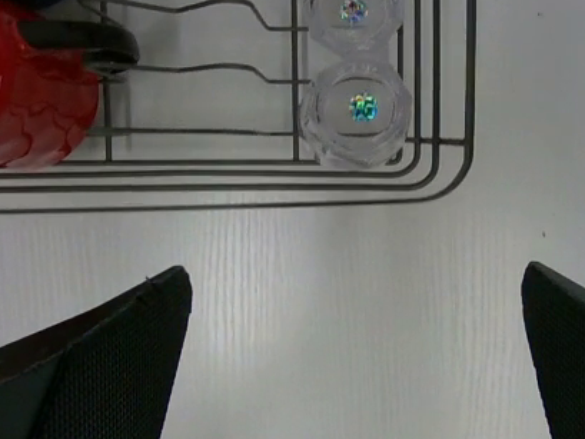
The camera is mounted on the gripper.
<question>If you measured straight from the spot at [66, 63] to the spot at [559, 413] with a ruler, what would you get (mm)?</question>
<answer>274</answer>
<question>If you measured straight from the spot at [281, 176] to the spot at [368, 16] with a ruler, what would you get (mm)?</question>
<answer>122</answer>
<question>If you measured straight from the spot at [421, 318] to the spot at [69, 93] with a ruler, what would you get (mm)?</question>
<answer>239</answer>
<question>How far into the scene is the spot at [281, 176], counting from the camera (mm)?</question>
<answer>349</answer>
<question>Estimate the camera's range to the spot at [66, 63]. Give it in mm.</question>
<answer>292</answer>
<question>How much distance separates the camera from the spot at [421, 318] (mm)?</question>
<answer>351</answer>
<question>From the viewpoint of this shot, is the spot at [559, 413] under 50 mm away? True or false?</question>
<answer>False.</answer>
